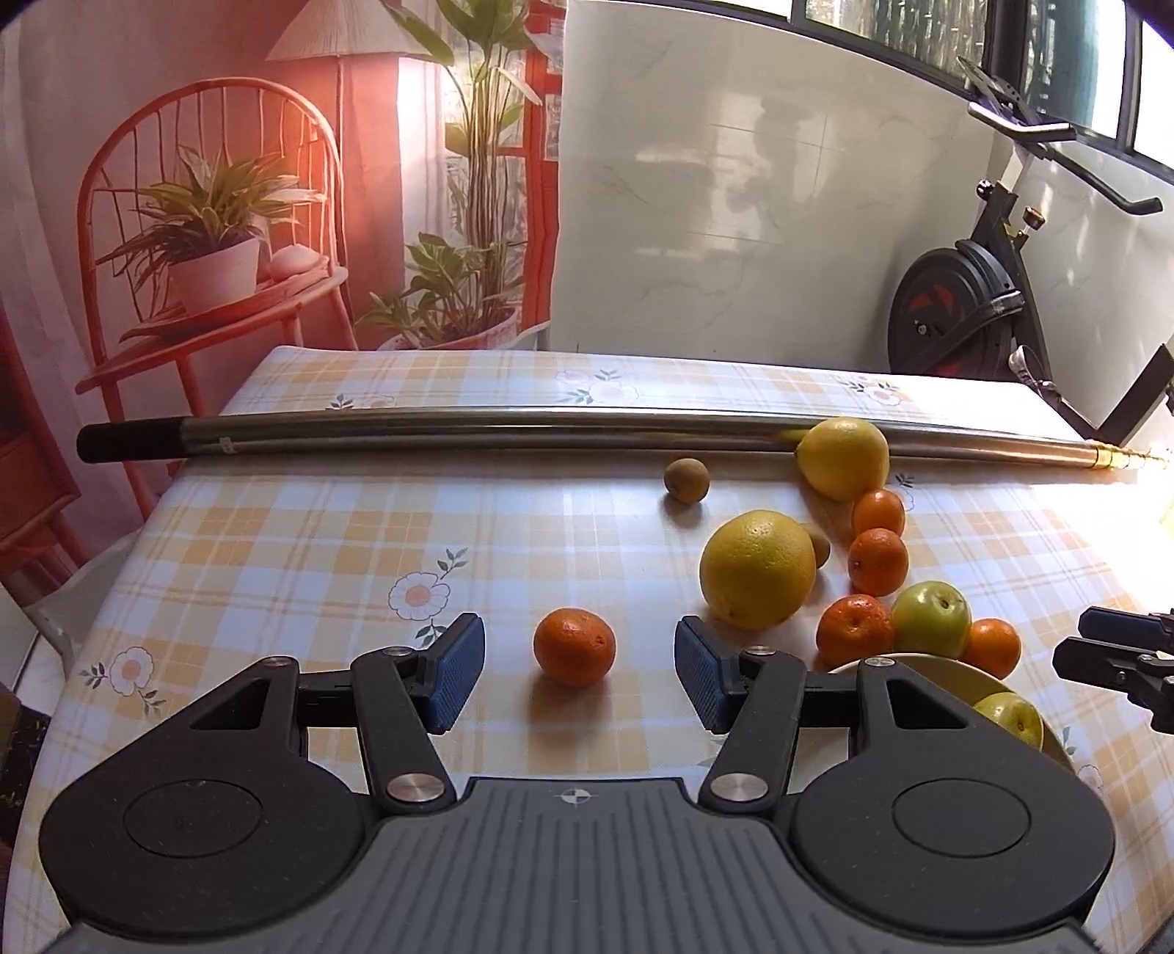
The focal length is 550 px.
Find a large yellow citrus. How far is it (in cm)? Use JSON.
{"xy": [760, 558], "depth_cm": 23.3}
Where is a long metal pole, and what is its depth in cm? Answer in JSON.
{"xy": [381, 428], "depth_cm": 33.9}
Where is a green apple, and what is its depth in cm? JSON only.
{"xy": [931, 614], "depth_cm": 22.1}
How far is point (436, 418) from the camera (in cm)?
34.3
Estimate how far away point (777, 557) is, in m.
0.233
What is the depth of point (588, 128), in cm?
108.8
